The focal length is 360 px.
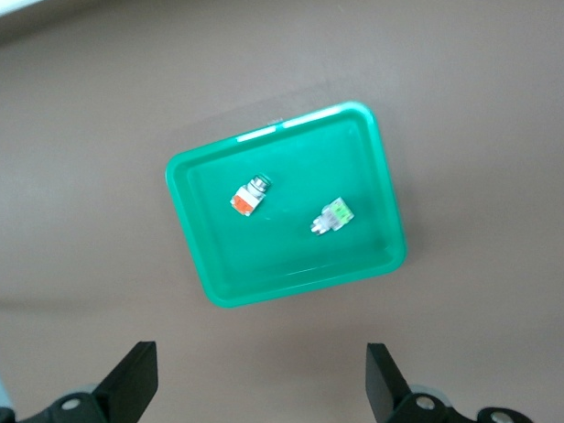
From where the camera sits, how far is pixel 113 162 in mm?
595

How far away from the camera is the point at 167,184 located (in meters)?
0.565

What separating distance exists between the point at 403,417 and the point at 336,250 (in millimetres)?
481

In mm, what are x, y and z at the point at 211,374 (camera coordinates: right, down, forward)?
(-132, 304, 654)

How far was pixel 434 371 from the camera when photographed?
0.594m

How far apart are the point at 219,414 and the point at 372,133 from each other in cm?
58.1

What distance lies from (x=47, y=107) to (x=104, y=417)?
0.639 metres

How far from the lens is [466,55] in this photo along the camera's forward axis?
1.618 feet

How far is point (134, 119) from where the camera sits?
575mm

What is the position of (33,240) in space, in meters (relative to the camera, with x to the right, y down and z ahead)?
(-0.453, 0.053, 0.645)

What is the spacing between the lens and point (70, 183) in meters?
0.613

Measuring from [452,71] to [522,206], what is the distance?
0.738ft

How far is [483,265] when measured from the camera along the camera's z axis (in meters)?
0.548

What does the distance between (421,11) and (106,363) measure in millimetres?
803

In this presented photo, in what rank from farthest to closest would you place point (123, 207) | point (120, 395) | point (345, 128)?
point (123, 207)
point (345, 128)
point (120, 395)

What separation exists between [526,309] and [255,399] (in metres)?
0.488

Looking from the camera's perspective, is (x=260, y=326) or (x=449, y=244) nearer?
(x=449, y=244)

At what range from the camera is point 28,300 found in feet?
2.210

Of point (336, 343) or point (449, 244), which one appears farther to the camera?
point (336, 343)

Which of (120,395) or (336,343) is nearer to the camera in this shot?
(120,395)

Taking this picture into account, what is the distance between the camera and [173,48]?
544mm

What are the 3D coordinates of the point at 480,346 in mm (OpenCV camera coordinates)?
(327, 223, 575)

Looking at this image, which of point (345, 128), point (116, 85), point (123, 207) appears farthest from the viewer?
point (123, 207)
